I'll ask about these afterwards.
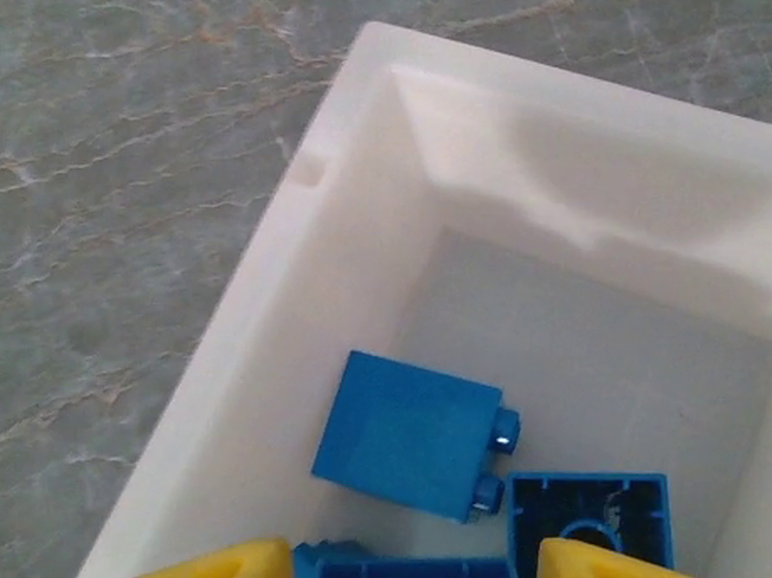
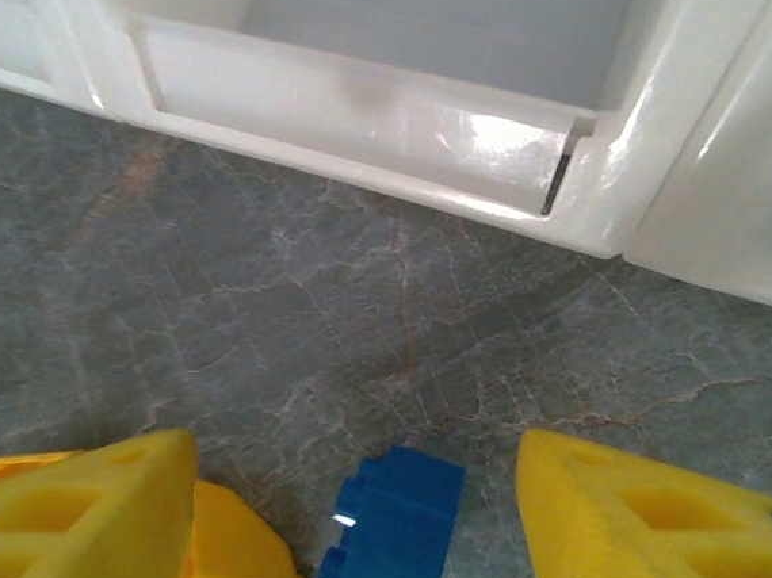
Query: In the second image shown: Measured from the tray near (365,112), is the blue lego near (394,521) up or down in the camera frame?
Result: Down
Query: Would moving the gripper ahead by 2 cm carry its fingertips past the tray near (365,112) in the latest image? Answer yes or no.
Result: No
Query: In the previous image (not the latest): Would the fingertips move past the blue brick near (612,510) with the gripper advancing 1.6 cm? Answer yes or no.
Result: No
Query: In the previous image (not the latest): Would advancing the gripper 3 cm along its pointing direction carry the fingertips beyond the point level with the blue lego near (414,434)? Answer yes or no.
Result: No
